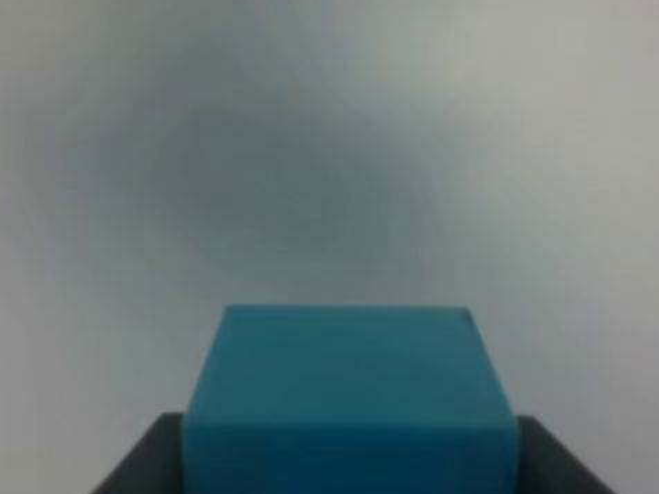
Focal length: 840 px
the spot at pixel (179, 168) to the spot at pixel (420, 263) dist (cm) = 8.3
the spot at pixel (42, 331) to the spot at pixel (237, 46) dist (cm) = 11.8
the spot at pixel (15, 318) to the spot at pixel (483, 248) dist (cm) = 15.8
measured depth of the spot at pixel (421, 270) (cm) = 27.2
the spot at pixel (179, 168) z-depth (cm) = 26.6
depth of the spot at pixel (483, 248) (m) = 0.269
